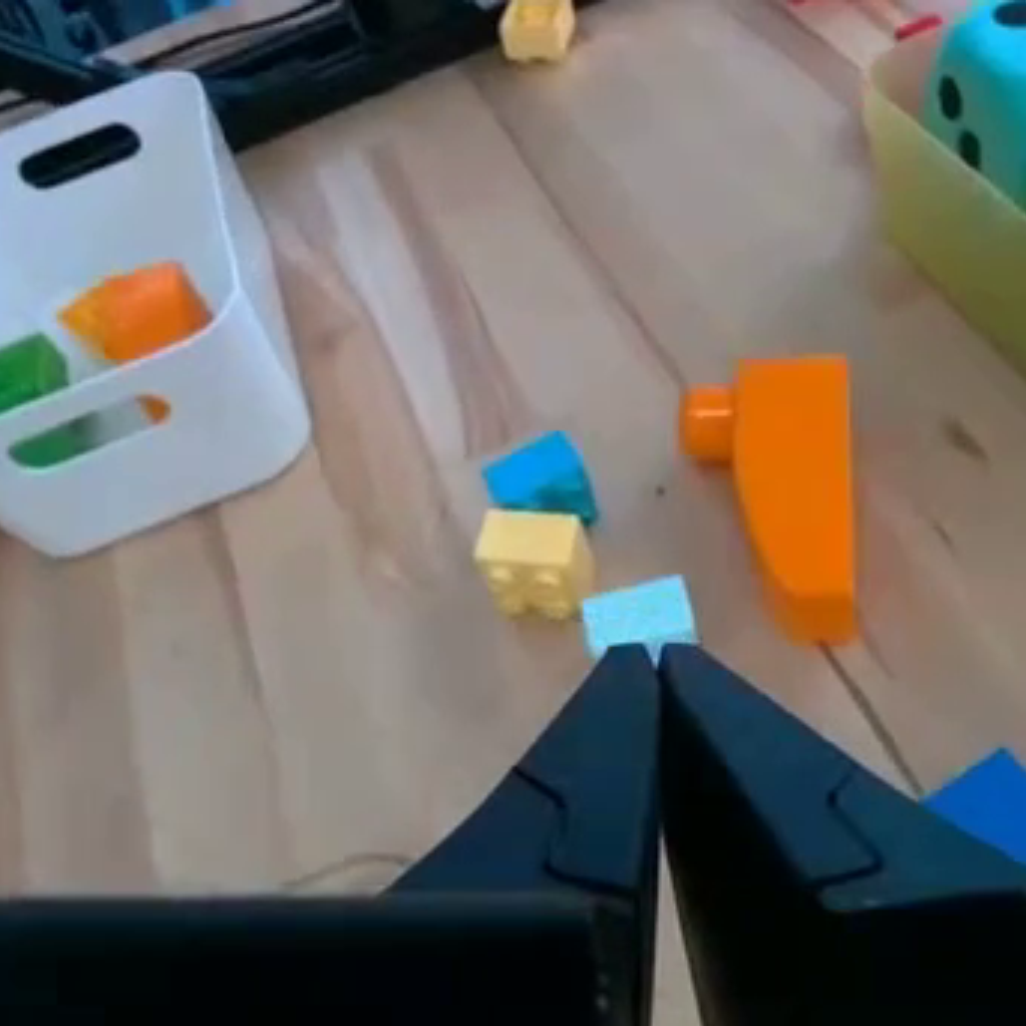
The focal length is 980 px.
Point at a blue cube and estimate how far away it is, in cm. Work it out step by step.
Pixel: (539, 480)
Endpoints: (510, 508), (585, 470)
Apparent size = √((585 - 510)² + (508 - 470)²) = 84 px
Actual size ≈ 2.8 cm
Depth = focal length × actual size / apparent size = 980 × 2.8 / 84 = 32.7 cm
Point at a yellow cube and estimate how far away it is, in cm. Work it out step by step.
Pixel: (533, 548)
Endpoints: (475, 560), (592, 568)
Apparent size = √((592 - 475)² + (568 - 560)²) = 117 px
Actual size ≈ 3.8 cm
Depth = focal length × actual size / apparent size = 980 × 3.8 / 117 = 31.8 cm
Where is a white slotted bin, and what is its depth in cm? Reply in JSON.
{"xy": [28, 240], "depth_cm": 46.8}
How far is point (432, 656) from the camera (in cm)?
33.3
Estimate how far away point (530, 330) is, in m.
0.413
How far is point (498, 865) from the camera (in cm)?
6.1
